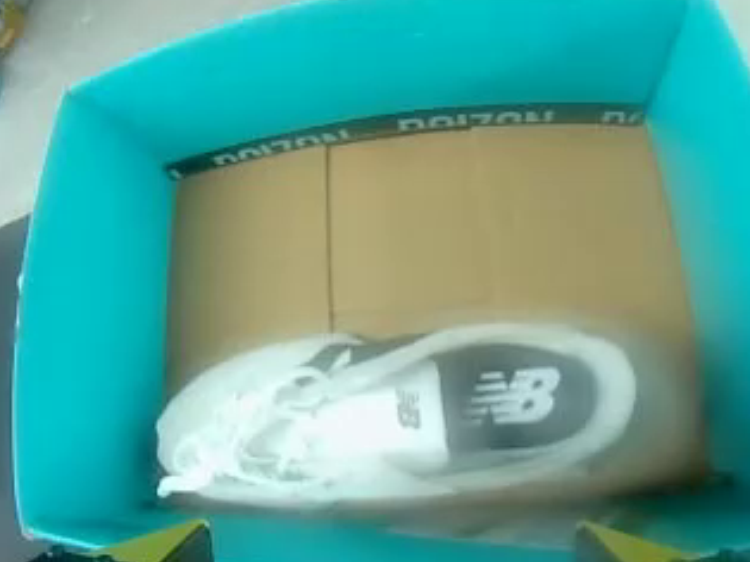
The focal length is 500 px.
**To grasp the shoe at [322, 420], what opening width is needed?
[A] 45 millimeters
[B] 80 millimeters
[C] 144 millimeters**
B

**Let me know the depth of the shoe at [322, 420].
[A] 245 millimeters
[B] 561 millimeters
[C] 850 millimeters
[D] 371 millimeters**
A

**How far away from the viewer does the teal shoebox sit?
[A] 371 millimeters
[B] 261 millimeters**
B

